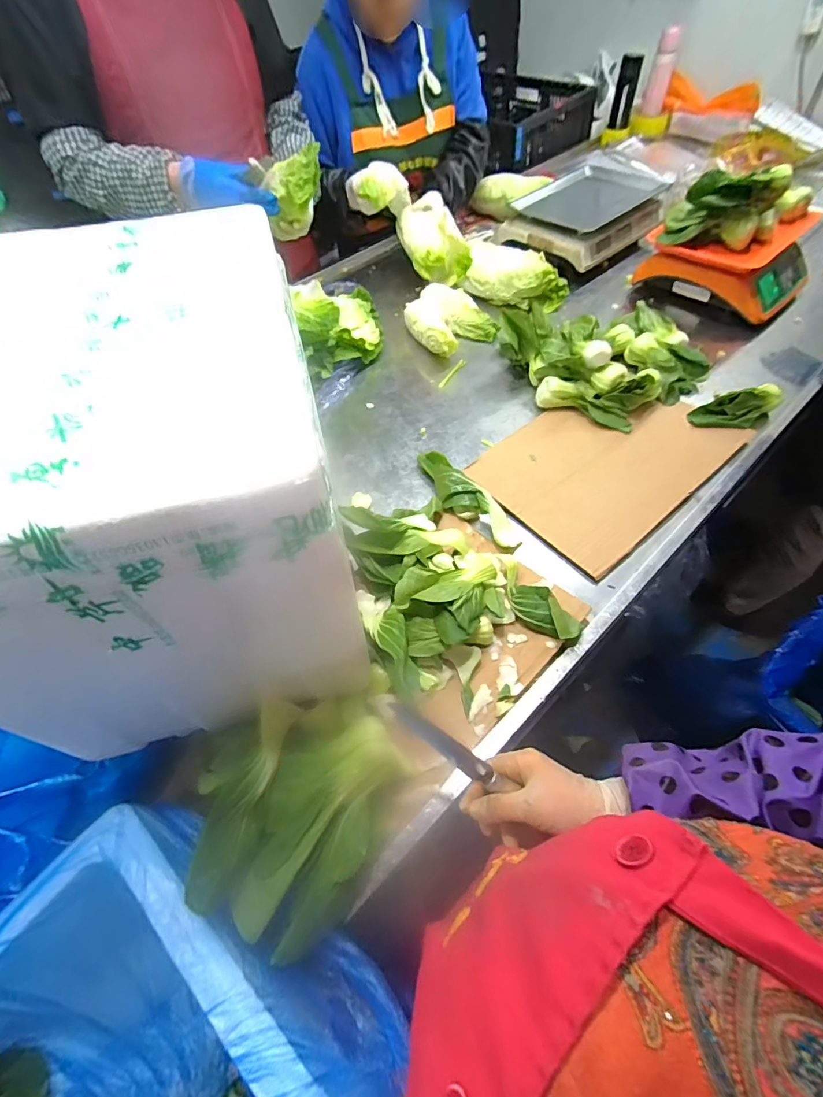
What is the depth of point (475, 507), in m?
0.70
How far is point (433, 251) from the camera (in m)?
1.00
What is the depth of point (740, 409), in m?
0.75
